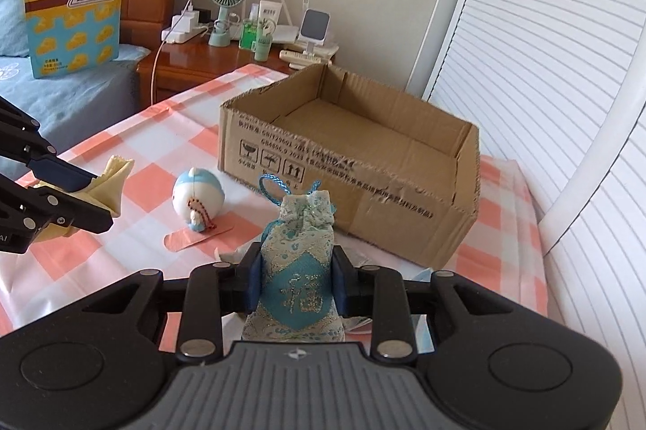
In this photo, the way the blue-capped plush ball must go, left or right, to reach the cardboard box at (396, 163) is right.
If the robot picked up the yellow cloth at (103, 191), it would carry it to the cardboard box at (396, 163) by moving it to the right in the frame.
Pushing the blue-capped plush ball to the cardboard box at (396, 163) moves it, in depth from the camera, farther
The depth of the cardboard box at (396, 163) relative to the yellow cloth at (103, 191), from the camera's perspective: farther.
